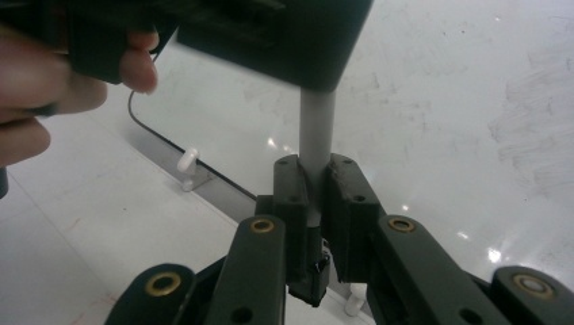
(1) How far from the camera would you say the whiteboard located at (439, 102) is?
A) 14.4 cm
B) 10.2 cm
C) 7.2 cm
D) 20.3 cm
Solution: D)
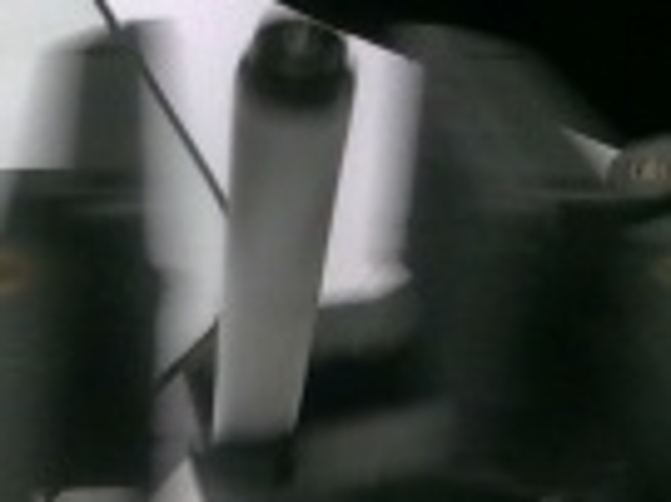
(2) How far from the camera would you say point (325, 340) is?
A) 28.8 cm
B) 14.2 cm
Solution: B)
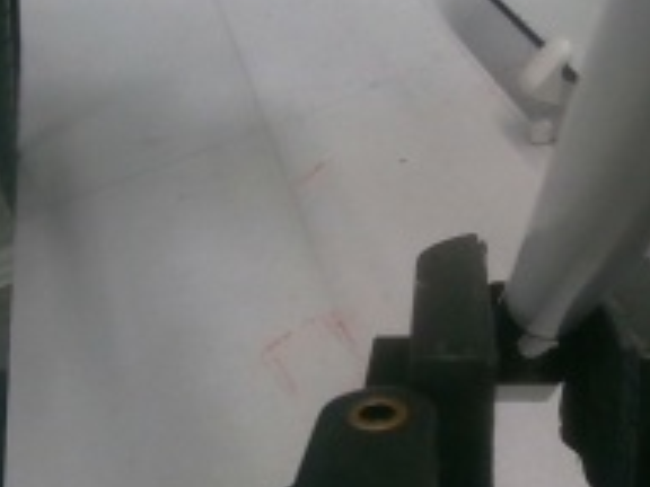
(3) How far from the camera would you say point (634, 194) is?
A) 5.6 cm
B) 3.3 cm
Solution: A)
